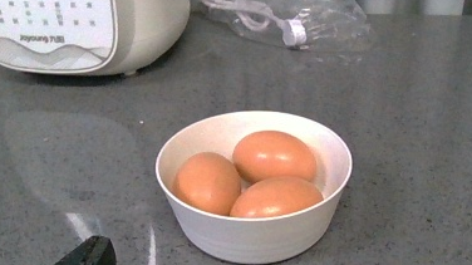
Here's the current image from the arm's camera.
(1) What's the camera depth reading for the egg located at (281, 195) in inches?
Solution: 11.0
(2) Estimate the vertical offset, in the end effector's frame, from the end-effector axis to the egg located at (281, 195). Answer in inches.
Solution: down 3.8
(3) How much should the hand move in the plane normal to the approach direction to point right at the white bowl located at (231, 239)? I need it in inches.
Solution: left 1.1, down 4.5
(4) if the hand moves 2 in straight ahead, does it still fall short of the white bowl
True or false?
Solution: true
